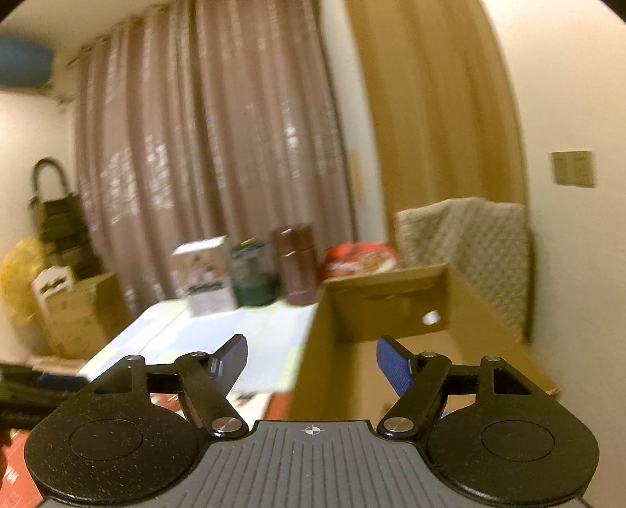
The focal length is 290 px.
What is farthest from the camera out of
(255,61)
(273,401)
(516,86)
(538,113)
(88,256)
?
(88,256)

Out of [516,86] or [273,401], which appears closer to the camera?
[273,401]

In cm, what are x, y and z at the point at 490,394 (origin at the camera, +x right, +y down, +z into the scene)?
(4.8, 3.3, 6.2)

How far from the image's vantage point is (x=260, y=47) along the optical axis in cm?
134.2

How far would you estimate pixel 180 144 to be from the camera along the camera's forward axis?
1.484 metres

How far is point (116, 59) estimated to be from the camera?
1.331 m

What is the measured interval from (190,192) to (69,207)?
1042 mm

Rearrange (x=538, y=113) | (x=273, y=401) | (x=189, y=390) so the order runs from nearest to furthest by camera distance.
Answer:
(x=189, y=390), (x=273, y=401), (x=538, y=113)

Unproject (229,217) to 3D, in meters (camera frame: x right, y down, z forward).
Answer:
(-0.462, -0.299, 1.587)

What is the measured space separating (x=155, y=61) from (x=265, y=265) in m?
1.735

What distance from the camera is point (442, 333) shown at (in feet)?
1.588

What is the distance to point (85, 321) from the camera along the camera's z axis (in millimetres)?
1054

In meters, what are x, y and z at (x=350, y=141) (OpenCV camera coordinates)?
(0.170, -0.562, 1.183)

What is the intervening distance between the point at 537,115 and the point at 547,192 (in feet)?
0.766

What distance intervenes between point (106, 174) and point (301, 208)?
4.500 feet

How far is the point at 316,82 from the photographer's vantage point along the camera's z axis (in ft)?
4.552

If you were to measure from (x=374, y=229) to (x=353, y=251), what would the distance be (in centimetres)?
30.2

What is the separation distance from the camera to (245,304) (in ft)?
2.508

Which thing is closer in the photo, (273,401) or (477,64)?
(273,401)

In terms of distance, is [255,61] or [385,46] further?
[255,61]

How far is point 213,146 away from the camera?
1494mm

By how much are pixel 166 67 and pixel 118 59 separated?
0.505 metres

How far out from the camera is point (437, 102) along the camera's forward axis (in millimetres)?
674
